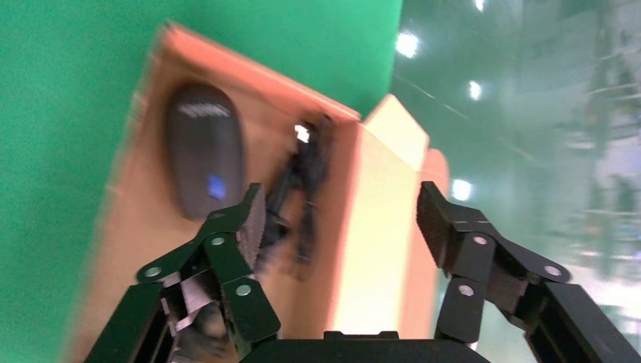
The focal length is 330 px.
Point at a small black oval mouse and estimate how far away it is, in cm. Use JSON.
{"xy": [203, 122], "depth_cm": 24.5}
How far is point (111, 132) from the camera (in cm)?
23.1
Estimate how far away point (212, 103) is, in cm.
25.1
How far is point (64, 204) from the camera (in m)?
0.213
